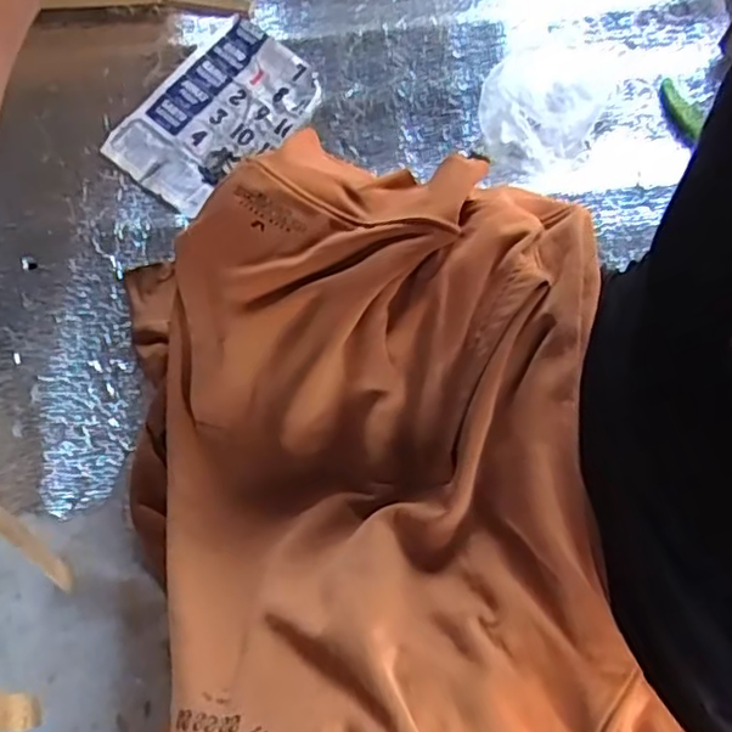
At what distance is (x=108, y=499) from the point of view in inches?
27.35

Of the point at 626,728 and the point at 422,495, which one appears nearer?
the point at 626,728

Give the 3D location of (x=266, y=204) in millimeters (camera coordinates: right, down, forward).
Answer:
(-82, -133, 598)

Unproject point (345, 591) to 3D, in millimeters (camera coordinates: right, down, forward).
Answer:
(-14, 154, 495)

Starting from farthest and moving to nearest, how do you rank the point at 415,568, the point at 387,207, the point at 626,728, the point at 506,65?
the point at 506,65, the point at 387,207, the point at 415,568, the point at 626,728

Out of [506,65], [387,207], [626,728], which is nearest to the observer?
[626,728]

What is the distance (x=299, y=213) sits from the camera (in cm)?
58.6

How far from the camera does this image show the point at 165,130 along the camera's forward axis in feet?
2.765

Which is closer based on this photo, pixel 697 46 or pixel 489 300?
pixel 489 300

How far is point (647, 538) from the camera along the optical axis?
0.541 m

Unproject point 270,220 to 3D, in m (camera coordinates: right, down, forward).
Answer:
(-0.078, -0.119, 0.593)

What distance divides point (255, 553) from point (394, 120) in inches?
20.33

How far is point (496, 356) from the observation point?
0.530 metres

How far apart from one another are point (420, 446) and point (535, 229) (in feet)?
0.669

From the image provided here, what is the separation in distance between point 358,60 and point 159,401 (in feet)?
1.533

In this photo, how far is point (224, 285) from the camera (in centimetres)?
59.3

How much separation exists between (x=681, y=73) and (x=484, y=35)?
0.230 metres

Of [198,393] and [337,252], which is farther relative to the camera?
[198,393]

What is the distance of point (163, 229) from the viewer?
80.2cm

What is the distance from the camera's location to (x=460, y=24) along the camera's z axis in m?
0.863

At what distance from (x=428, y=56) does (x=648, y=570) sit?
24.45 inches

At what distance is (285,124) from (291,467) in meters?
0.441

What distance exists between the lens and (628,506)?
55.3cm
